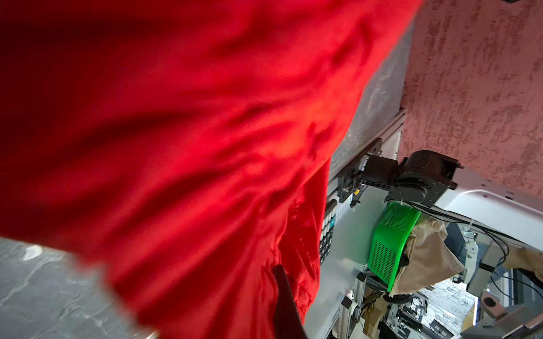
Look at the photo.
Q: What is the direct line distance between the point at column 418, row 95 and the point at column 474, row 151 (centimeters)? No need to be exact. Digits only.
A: 21
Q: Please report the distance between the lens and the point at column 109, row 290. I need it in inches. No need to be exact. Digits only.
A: 6
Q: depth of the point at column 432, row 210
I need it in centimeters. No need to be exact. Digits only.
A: 39
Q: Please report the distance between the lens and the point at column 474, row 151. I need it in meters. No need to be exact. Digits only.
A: 0.52
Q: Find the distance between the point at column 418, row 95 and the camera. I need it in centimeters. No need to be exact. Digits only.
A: 56
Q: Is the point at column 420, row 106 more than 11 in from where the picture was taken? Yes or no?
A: yes
